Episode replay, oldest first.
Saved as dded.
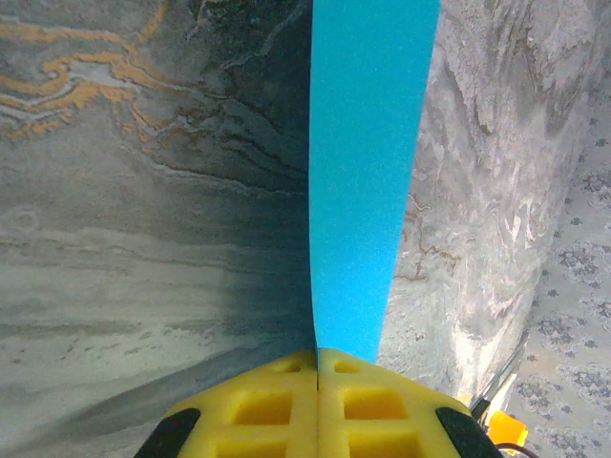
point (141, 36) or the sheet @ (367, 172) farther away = The sheet @ (367, 172).
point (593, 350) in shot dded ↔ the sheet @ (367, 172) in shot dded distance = 622 millimetres.
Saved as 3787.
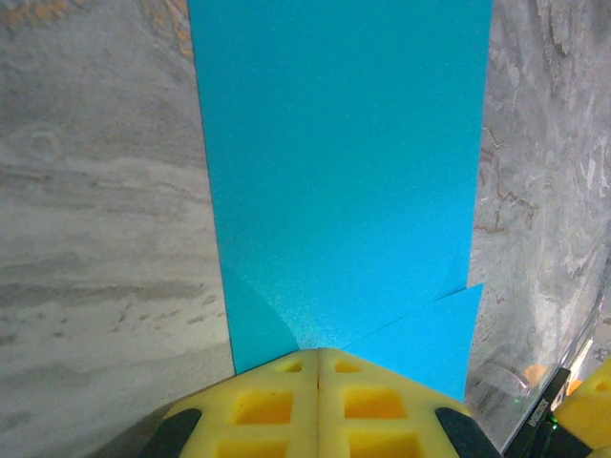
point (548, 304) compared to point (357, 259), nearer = Point (357, 259).
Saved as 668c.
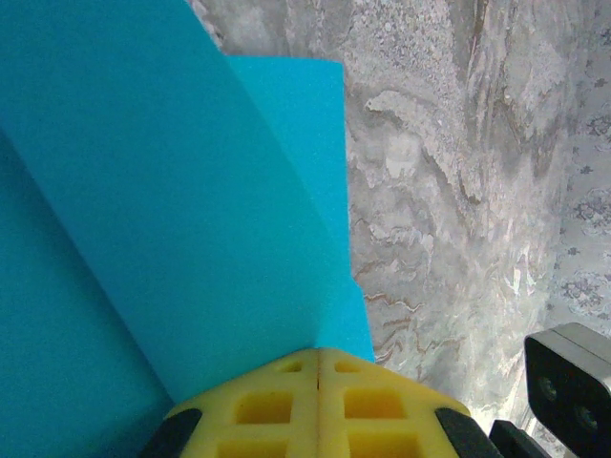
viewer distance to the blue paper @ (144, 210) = 56 millimetres.
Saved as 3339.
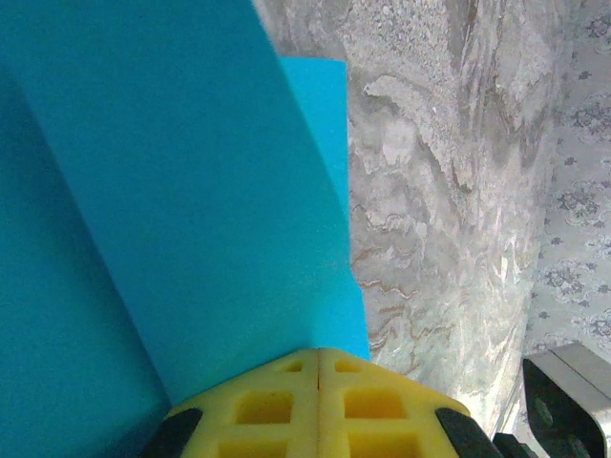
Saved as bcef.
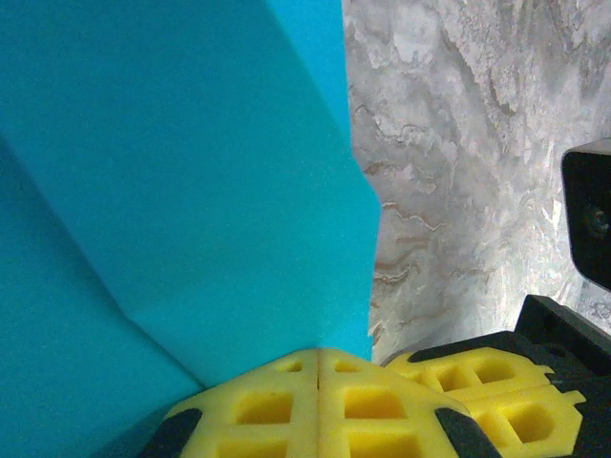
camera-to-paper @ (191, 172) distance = 57 millimetres.
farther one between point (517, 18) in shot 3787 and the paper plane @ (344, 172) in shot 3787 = Point (517, 18) in shot 3787.
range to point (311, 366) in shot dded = 80 millimetres.
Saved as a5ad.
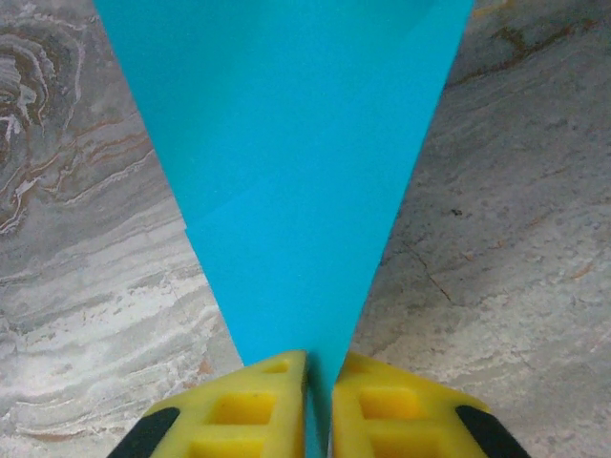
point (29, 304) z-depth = 131 millimetres.
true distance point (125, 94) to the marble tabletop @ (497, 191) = 119 millimetres.
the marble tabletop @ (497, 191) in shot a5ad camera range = 99 millimetres.
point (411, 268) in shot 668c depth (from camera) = 142 millimetres.
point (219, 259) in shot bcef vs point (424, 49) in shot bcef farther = Point (424, 49) in shot bcef.
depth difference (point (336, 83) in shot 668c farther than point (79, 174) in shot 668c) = 37 millimetres.
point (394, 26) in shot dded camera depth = 118 millimetres.
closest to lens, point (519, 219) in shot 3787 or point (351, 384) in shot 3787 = Point (351, 384) in shot 3787.
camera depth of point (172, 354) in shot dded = 92 millimetres.
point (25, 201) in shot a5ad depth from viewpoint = 132 millimetres.
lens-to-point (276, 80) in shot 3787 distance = 68 millimetres.
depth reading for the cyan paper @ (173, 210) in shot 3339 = 59 millimetres.
